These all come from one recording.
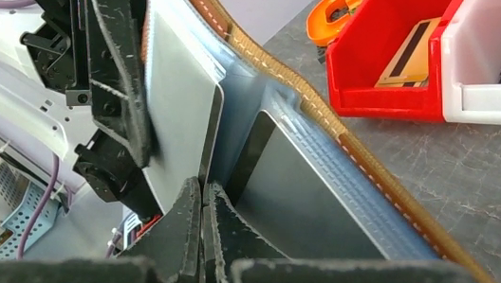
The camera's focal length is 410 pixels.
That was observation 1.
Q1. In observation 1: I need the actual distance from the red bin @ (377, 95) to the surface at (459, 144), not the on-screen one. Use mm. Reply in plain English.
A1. The 3D distance between the red bin @ (377, 95) and the surface at (459, 144) comes to 79 mm.

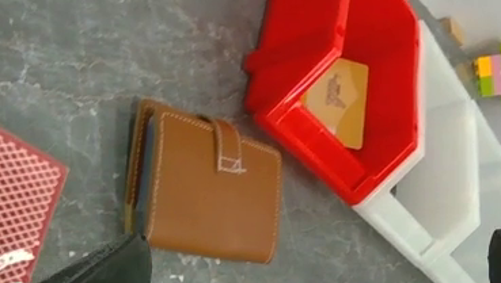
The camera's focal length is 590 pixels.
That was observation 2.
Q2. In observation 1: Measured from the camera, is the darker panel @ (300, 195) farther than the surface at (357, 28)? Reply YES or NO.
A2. NO

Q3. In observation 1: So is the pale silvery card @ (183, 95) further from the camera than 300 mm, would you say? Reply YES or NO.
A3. NO

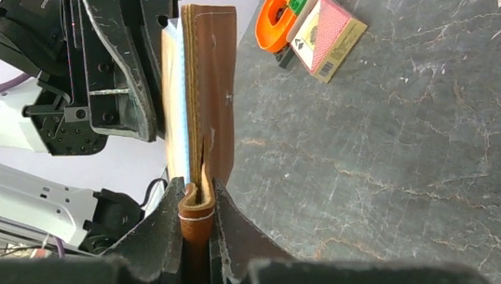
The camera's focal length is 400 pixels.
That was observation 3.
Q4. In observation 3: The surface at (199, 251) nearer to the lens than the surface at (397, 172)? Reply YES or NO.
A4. YES

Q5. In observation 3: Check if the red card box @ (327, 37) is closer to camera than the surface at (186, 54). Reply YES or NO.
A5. NO

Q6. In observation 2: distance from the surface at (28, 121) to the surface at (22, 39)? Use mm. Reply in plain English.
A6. Measured point to point, the surface at (28, 121) and the surface at (22, 39) are 38 mm apart.

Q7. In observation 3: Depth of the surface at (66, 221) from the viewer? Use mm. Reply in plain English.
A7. From where the picture was taken, the surface at (66, 221) is about 478 mm away.

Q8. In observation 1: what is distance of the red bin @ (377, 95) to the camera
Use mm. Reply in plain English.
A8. Along the camera's viewing axis, the red bin @ (377, 95) is 389 mm out.

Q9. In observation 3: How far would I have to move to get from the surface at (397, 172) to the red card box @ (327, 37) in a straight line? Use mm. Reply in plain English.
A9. A string stretched from the surface at (397, 172) to the red card box @ (327, 37) would measure 170 mm.

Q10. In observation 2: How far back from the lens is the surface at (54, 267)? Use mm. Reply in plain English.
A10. Relative to the camera, the surface at (54, 267) sits at a depth of 267 mm.

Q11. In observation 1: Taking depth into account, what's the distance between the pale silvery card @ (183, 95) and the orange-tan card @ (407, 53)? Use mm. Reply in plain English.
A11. Straight-line distance, the pale silvery card @ (183, 95) to the orange-tan card @ (407, 53): 374 mm.

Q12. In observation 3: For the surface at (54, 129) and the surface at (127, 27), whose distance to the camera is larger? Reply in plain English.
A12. Of the pair the surface at (54, 129) and the surface at (127, 27), the one farther out is the surface at (54, 129).

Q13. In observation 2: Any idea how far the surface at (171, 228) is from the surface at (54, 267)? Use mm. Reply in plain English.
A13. The direct distance between the surface at (171, 228) and the surface at (54, 267) works out to 59 mm.

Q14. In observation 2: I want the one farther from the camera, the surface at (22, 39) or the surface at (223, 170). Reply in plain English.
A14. Between the surface at (22, 39) and the surface at (223, 170), the greater distance from the camera belongs to the surface at (223, 170).

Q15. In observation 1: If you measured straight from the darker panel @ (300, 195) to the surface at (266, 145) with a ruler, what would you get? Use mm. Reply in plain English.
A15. The direct distance between the darker panel @ (300, 195) and the surface at (266, 145) works out to 17 mm.

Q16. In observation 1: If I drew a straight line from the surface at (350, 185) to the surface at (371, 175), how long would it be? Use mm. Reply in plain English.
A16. The segment joining the surface at (350, 185) and the surface at (371, 175) has a length of 7 mm.

